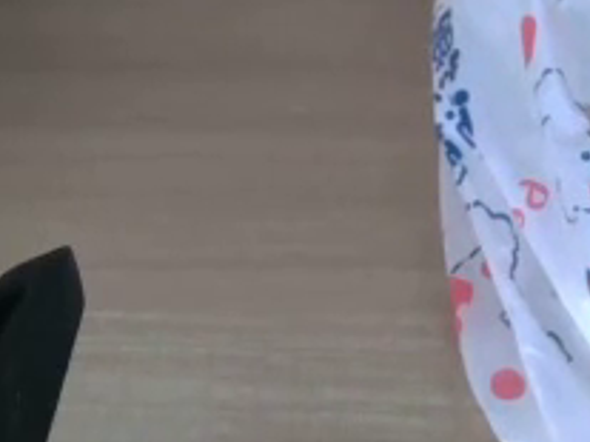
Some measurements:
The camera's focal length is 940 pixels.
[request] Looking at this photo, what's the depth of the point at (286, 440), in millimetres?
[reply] The depth is 417 millimetres.
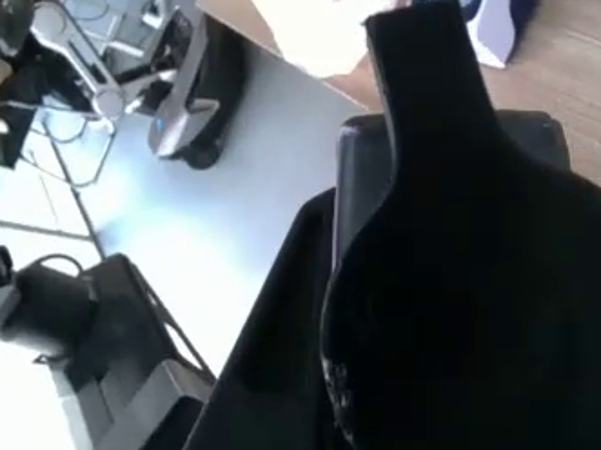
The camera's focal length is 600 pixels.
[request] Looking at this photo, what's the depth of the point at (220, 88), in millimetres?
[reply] The depth is 2141 millimetres.
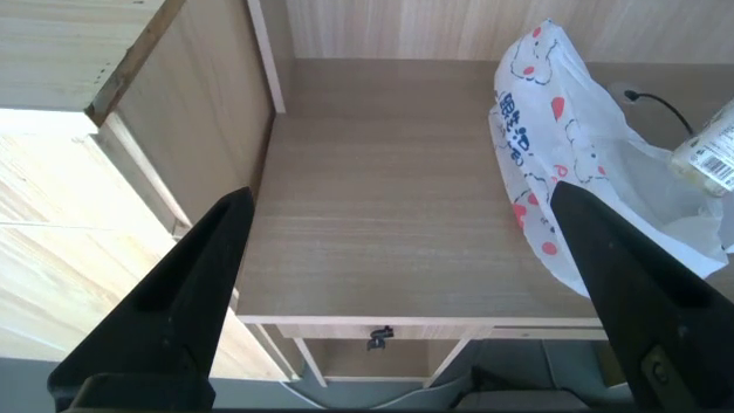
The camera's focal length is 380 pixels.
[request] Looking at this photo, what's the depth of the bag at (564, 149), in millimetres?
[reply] The depth is 390 millimetres.
